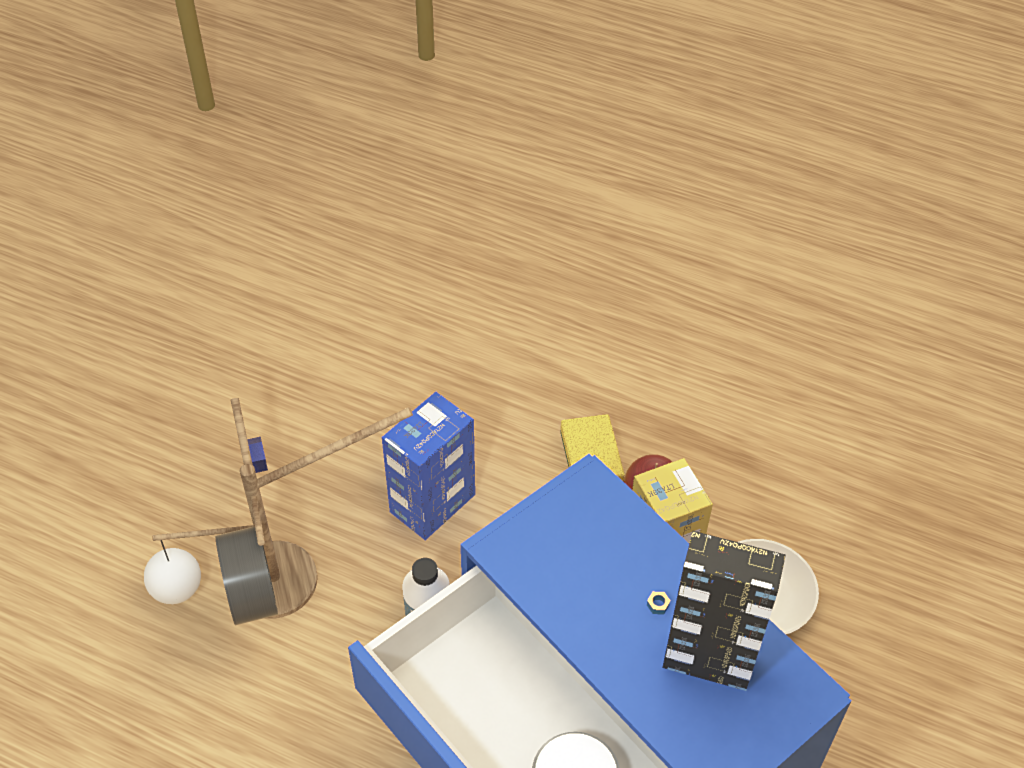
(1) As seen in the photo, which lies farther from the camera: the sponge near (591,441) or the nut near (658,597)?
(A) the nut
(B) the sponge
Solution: B
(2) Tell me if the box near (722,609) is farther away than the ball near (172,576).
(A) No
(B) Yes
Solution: A
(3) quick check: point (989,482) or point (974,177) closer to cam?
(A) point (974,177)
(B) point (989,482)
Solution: B
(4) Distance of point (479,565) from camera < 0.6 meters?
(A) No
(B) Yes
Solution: A
